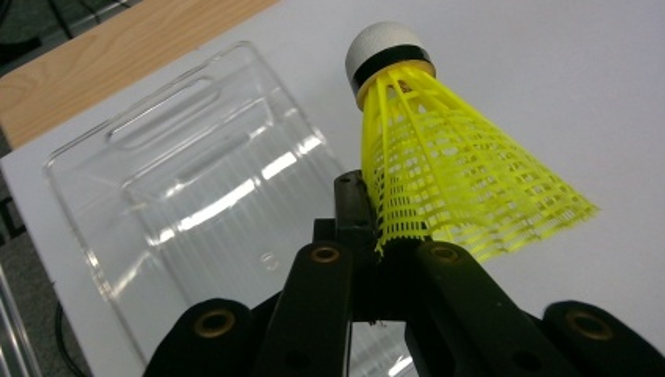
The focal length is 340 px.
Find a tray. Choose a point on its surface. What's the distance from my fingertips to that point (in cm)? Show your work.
Where the fingertips would meet: at (361, 211), depth: about 11.4 cm
Tray: at (141, 148), depth: about 29.4 cm
Ahead = object depth - fingertip depth = 29.4 - 11.4 = 18.0 cm
Right of the fingertips: about -17.5 cm
Down from the fingertips: about -4.2 cm
Straight-line distance = sqrt(ahead^2 + right^2 + down^2) = sqrt(18.0^2 + (-17.5)^2 + (-4.2)^2) = 25.5 cm
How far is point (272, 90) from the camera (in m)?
0.30
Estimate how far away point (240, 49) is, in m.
0.31
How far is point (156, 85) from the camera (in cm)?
30.4
